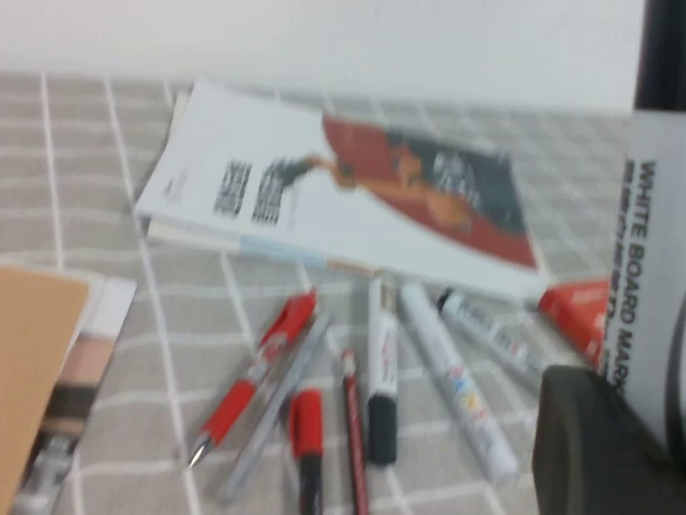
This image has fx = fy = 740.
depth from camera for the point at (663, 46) roughly 9.5 cm
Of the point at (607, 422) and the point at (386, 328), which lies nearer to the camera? the point at (607, 422)
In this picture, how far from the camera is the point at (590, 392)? roughly 10.1 cm
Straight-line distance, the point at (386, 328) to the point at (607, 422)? roughly 34.4 cm
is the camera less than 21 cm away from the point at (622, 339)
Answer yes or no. yes
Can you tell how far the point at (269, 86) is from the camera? roughly 69.1 cm
